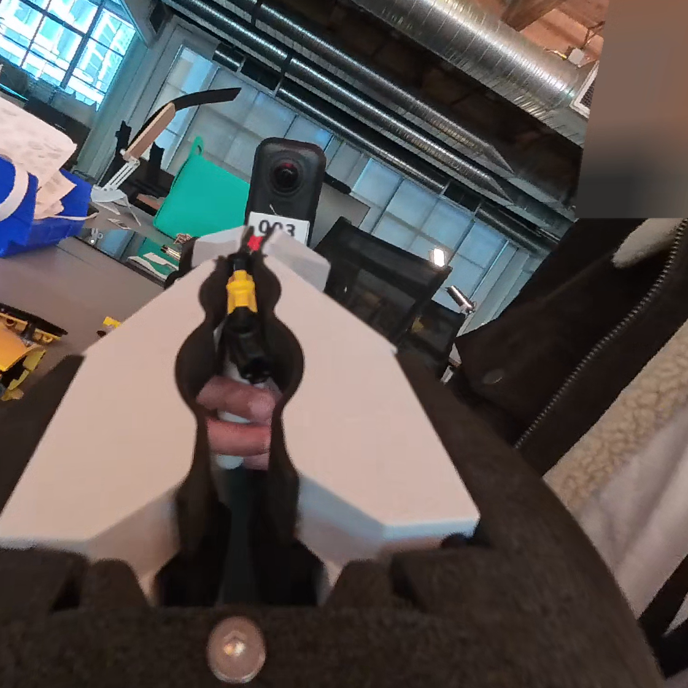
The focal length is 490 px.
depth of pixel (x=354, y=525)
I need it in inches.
approx. 2.7 inches
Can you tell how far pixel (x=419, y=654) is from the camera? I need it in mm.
approx. 54 millimeters
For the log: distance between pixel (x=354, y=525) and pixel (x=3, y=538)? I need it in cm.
approx. 4.6 centimeters
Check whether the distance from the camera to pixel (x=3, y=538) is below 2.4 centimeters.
nope
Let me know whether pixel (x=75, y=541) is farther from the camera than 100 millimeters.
nope
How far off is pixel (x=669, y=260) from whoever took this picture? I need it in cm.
approx. 31.7 centimeters
